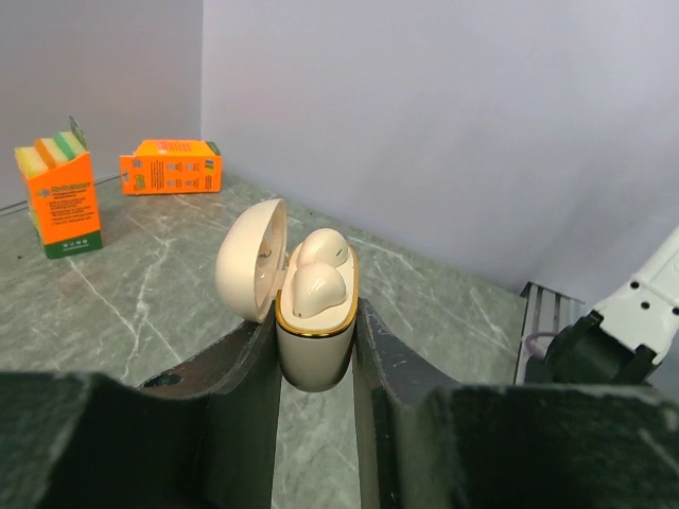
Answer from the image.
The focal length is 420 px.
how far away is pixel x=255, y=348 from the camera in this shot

96 millimeters

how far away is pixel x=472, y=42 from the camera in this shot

580 millimeters

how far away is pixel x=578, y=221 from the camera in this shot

621 millimeters

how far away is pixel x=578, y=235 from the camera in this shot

631 millimeters

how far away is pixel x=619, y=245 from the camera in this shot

612 millimeters

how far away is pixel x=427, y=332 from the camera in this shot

557 millimeters

